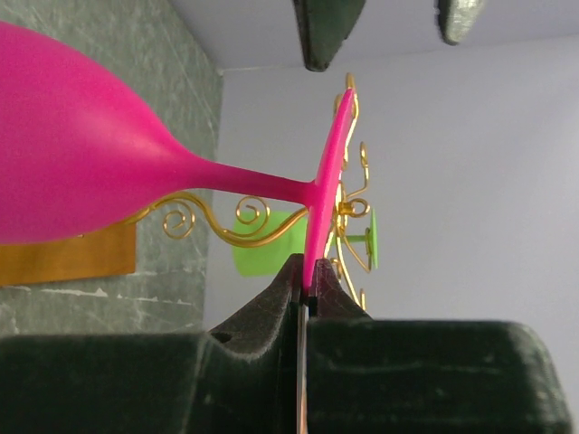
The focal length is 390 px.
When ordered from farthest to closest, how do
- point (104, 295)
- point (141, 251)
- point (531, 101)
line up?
point (531, 101)
point (141, 251)
point (104, 295)

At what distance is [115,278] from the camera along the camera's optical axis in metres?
0.549

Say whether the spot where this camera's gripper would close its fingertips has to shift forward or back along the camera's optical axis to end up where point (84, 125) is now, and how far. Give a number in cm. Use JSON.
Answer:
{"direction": "back", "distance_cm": 2.2}

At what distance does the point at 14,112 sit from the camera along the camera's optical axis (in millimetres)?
121

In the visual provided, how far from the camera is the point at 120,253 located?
0.529 metres

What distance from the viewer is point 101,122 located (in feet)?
0.427

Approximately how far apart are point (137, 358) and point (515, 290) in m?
0.765

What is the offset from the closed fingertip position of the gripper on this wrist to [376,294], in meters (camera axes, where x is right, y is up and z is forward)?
(0.154, -0.125, 0.568)

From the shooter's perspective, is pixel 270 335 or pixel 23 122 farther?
pixel 23 122

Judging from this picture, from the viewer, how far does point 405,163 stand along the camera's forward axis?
2.514 ft

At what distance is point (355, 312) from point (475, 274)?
687 millimetres

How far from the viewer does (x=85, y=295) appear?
0.497m

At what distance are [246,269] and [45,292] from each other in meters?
0.212

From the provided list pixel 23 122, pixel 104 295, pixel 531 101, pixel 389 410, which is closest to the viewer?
pixel 389 410

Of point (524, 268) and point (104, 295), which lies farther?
point (524, 268)

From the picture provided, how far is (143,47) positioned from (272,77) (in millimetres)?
337

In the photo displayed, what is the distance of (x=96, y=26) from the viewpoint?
527mm

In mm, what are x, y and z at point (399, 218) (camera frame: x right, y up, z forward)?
(213, -3, 742)

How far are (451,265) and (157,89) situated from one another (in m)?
0.594

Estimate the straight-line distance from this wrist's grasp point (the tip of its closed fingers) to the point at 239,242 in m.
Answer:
0.256

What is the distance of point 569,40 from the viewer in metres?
0.748

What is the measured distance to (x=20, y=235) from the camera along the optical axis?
0.450 feet

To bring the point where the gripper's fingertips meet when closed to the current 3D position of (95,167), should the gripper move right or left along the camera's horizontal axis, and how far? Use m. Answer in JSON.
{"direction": "left", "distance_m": 0.070}

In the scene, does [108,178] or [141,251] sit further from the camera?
[141,251]

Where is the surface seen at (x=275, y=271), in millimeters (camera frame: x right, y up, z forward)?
(-15, -65, 469)

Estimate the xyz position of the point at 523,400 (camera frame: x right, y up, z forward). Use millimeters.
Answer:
(18, -14, 29)

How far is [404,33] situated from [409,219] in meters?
0.373
